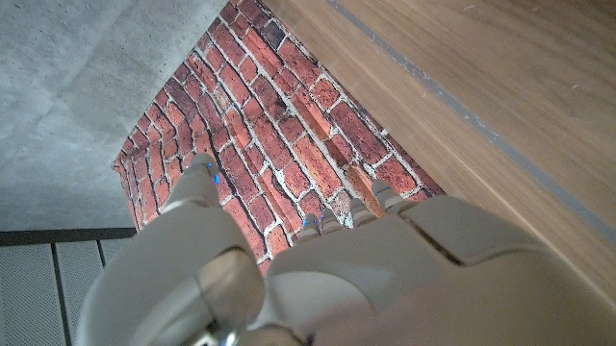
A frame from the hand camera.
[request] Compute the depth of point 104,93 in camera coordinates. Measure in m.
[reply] about 0.873 meters
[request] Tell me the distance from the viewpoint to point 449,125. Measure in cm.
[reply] about 28.0 centimeters
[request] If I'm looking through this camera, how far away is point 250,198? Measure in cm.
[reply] about 63.4 centimeters
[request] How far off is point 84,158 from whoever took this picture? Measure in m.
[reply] about 1.015 meters
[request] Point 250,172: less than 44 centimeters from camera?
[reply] no
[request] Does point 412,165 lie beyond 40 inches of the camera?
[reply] no
